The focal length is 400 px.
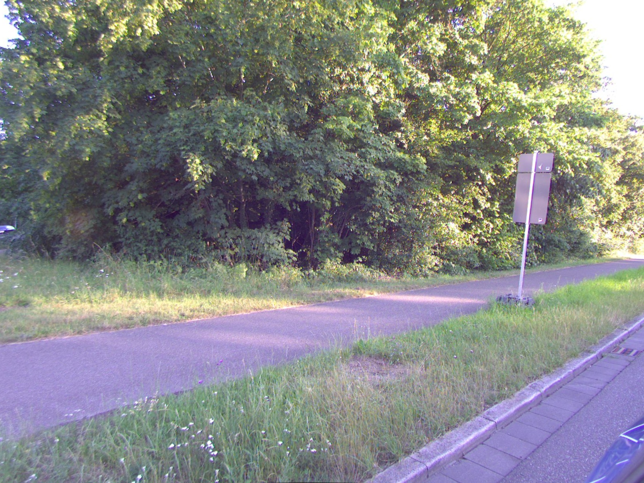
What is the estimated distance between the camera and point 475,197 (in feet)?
50.7

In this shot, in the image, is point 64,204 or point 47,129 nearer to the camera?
point 47,129

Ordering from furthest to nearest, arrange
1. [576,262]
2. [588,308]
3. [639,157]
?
1. [639,157]
2. [576,262]
3. [588,308]

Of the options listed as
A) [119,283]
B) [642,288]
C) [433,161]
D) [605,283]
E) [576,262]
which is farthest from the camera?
[576,262]

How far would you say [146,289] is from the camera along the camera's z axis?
763 cm

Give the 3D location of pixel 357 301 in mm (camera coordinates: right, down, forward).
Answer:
(707, 1158, 8083)

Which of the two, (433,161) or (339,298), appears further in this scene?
(433,161)

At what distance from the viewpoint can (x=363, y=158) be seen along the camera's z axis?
422 inches

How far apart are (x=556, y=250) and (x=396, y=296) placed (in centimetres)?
1633

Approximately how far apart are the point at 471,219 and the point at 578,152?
14.5ft

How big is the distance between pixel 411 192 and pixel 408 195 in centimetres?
114

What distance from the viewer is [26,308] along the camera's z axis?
6.12 metres

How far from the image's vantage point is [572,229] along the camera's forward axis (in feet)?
70.2

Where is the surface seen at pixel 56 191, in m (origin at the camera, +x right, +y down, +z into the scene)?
(-6.62, -1.20, 9.79)

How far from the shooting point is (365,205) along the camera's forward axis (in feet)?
37.5

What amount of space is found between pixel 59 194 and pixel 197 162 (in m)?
4.37

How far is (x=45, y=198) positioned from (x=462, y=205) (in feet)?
38.7

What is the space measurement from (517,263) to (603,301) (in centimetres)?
865

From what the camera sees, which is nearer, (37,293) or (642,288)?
(37,293)

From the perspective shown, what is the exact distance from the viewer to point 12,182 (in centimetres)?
1397

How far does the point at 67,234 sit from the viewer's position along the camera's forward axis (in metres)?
11.7

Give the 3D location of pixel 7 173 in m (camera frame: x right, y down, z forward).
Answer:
(-11.50, -2.39, 14.33)

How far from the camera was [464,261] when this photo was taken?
47.9 ft
